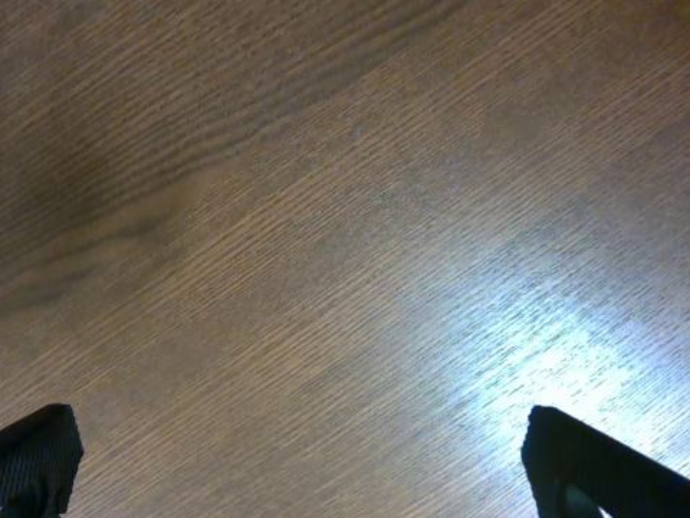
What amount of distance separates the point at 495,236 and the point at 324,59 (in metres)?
0.111

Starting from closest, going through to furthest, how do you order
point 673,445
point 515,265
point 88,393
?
point 88,393
point 515,265
point 673,445

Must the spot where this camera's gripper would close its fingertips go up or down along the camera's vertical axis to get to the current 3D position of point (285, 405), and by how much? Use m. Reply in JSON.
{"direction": "down", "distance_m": 0.032}

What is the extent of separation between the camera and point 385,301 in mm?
216

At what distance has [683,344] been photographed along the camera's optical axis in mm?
243

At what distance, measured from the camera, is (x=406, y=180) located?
0.700ft

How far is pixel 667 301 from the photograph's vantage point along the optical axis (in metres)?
0.239

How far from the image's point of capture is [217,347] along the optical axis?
0.205 meters

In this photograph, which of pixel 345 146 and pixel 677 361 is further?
pixel 677 361

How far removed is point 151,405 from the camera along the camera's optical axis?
20.2 centimetres

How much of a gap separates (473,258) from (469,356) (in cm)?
4.6

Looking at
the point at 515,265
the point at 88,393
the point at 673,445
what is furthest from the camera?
the point at 673,445

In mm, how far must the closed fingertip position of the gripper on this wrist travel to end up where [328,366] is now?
121

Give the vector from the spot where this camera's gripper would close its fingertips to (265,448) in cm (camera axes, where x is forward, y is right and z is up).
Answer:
(11.8, -2.7, -5.3)

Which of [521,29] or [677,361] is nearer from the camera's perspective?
[521,29]

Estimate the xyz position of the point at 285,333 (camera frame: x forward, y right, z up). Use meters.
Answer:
(0.210, -0.027, -0.033)

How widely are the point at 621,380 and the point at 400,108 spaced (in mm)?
169

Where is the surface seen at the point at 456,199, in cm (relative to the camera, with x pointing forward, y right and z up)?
(21.8, 5.0, 2.7)

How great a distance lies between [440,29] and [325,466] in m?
0.205

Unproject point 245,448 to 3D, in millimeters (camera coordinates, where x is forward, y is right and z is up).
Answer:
(211, -46, -87)

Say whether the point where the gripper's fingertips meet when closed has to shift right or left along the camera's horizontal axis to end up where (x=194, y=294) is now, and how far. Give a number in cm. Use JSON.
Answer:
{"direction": "left", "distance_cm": 5.7}

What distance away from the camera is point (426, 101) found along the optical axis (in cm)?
21.2

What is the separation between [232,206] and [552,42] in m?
0.162

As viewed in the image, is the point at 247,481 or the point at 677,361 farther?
the point at 677,361

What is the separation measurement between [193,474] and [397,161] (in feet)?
0.558

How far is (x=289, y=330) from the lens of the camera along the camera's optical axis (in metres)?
0.210

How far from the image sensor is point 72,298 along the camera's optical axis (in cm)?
19.3
